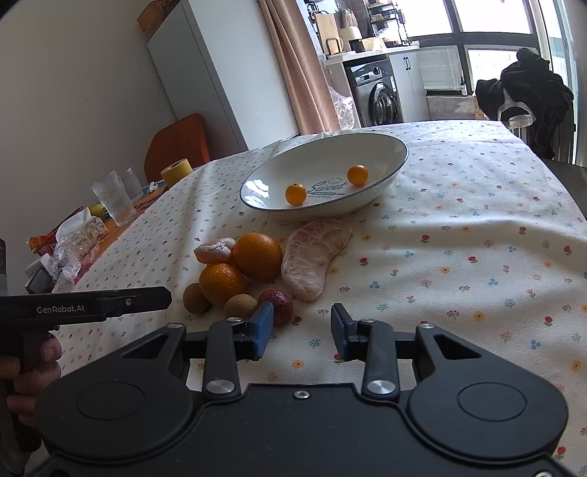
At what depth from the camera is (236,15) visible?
33.85 inches

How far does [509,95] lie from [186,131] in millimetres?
1411

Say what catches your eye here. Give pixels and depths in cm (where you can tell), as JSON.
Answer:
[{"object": "peeled segment", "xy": [215, 250], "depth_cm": 21.3}, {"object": "dark red fruit", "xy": [278, 300]}, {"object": "white plate", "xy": [388, 145], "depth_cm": 31.3}, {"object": "peeled pomelo wedge", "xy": [312, 257], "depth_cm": 21.8}, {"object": "yellow tape roll", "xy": [177, 170], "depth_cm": 60.8}]

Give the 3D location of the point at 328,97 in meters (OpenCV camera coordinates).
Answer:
(0.136, -0.728, 1.234)

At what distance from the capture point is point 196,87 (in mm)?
1022

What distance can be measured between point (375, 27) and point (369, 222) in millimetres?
2838

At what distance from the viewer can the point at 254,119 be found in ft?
3.54

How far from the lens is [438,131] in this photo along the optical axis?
396 millimetres

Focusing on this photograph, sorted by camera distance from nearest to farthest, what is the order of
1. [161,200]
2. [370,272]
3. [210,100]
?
[370,272]
[161,200]
[210,100]

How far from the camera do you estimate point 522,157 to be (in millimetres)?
255

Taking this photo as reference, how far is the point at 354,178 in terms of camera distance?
0.30m

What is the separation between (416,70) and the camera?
6.565ft

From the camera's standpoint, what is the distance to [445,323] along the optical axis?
0.14 meters

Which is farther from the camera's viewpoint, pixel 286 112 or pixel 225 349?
pixel 286 112

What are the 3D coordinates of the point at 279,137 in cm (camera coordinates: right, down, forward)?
(-10.3, -48.4, 119.1)

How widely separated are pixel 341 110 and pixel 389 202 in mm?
1325

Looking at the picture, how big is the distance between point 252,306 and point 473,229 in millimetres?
184

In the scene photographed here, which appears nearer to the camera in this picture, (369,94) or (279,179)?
(279,179)
